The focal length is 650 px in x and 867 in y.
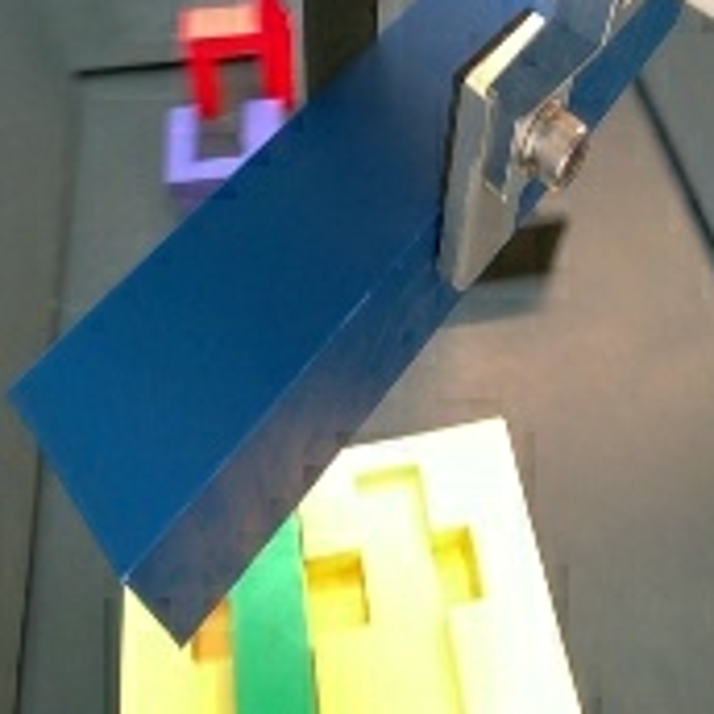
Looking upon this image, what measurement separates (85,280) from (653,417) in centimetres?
43.9

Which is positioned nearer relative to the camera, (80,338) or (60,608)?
(80,338)

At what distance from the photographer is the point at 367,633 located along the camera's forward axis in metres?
0.356

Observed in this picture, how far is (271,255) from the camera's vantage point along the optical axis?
0.456ft

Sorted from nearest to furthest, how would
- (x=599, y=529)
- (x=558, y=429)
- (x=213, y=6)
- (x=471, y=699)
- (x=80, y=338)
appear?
(x=80, y=338) → (x=471, y=699) → (x=599, y=529) → (x=558, y=429) → (x=213, y=6)

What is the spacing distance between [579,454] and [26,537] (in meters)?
0.368

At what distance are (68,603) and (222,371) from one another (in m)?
0.336

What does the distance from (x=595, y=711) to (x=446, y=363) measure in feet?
0.643

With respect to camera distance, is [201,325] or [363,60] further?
[363,60]

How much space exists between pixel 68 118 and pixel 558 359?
1.468 feet

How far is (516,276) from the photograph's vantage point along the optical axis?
52.4cm

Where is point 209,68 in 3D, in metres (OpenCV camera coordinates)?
(-0.128, -0.189, 0.556)

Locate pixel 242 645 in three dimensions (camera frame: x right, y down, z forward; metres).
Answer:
(-0.055, 0.104, 0.321)

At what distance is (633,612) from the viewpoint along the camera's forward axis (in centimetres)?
41.6

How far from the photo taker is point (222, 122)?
0.586 meters

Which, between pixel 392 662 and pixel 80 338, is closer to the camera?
pixel 80 338

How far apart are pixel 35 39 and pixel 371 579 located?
471mm

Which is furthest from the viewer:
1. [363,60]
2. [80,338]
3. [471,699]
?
[471,699]

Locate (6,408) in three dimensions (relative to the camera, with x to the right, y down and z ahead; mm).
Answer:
(-231, 25, 428)

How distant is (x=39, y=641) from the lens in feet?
1.301

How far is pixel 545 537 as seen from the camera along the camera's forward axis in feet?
1.424

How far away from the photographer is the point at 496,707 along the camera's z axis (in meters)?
0.339

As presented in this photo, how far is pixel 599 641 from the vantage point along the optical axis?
16.06 inches
